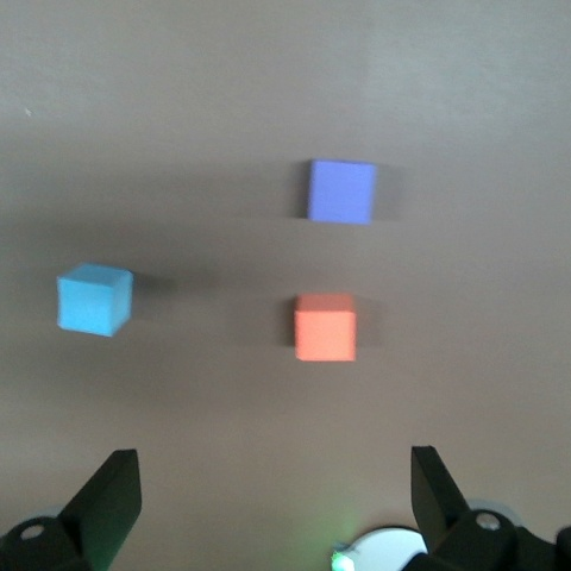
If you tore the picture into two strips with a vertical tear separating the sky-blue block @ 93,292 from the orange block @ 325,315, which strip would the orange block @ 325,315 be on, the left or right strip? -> right
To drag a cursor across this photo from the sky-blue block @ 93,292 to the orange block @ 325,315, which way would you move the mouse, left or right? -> right
